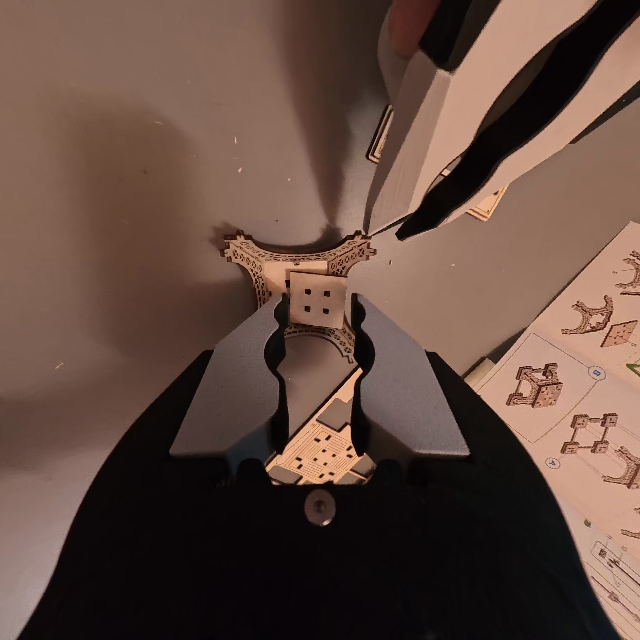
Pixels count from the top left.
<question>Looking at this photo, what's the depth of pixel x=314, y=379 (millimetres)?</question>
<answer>The distance between the lens and pixel x=314, y=379 is 191 millimetres.</answer>
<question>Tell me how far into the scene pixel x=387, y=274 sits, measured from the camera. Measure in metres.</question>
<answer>The distance between the lens and pixel x=387, y=274 is 0.169 metres.</answer>
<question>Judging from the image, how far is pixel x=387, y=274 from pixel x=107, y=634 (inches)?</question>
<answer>The direct distance between pixel x=387, y=274 and pixel x=107, y=634 works out to 6.6 inches.</answer>
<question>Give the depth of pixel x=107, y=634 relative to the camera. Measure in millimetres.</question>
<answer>In this image, the depth of pixel x=107, y=634 is roughly 37 millimetres.</answer>
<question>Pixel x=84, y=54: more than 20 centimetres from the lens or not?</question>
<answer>No.</answer>
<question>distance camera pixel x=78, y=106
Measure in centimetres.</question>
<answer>Pixel x=78, y=106 has a depth from the camera of 11.5 centimetres.</answer>
